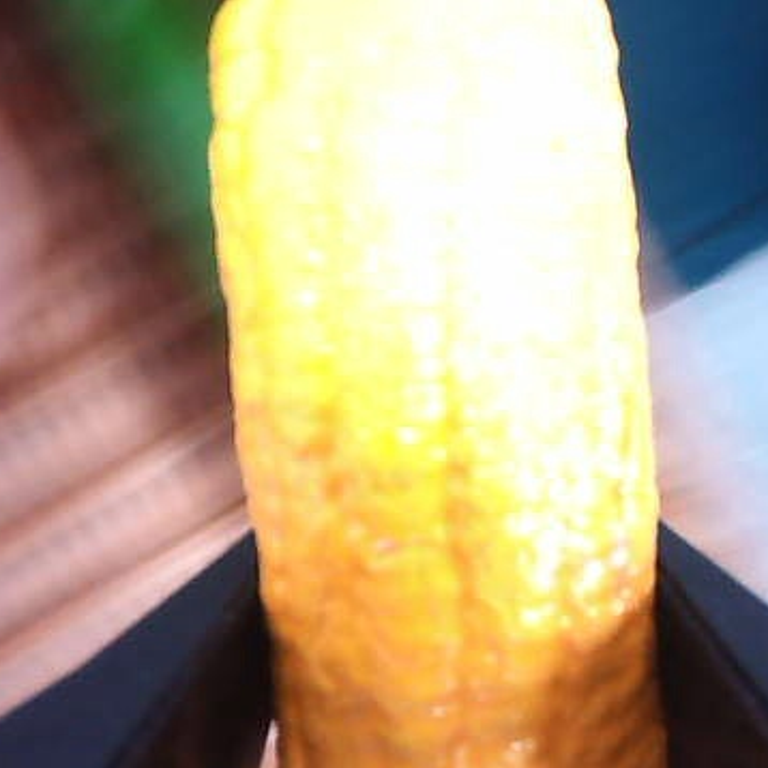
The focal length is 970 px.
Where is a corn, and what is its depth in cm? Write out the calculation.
Location: (425, 179)
Endpoints: (235, 380), (643, 347)
Span in the image = sqrt((643 - 235)^2 + (380 - 347)^2) = 409 px
Real span ≈ 4.1 cm
Depth = focal length * real span / span in the image = 970 * 4.1 / 409 = 9.7 cm
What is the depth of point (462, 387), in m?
0.090
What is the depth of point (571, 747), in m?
0.092
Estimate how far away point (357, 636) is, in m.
0.092
